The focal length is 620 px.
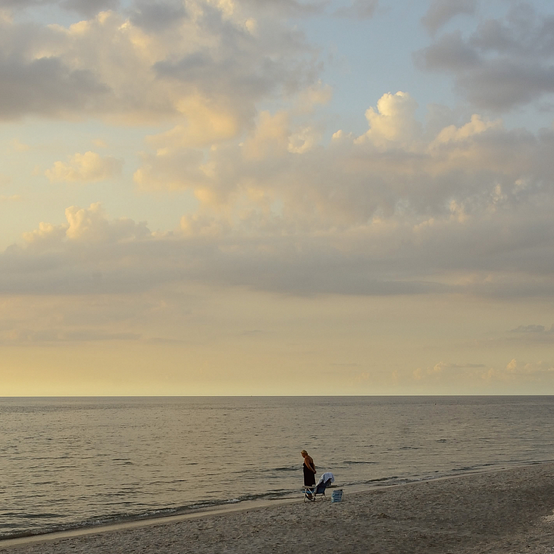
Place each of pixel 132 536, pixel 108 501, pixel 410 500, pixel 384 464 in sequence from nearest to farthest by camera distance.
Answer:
pixel 132 536 → pixel 410 500 → pixel 108 501 → pixel 384 464

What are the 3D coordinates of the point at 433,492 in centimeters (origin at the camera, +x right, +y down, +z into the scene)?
(750, 1036, 2959)

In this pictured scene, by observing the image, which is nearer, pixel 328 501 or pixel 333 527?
pixel 333 527

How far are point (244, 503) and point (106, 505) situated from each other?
24.9 ft

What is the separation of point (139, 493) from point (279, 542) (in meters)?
20.4

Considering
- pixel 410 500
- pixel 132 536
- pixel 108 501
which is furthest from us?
pixel 108 501

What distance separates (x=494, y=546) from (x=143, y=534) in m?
12.2

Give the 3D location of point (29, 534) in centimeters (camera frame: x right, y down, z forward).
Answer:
(-1076, 1124, 2720)

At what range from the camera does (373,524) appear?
22052mm

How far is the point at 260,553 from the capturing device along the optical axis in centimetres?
1880

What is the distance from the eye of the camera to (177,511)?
104 feet

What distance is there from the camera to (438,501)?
2675cm

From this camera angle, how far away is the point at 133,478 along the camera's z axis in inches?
1780

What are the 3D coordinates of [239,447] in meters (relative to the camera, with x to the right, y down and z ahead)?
(-4.15, 19.19, 69.60)

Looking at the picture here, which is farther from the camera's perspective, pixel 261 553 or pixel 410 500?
pixel 410 500

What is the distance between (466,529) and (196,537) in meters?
9.31

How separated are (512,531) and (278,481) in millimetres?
23829

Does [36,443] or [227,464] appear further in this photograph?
[36,443]

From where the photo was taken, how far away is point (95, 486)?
41554mm

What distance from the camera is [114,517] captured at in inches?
1192

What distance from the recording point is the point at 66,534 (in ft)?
87.3

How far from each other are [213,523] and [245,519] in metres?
1.33

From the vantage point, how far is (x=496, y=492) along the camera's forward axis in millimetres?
28954
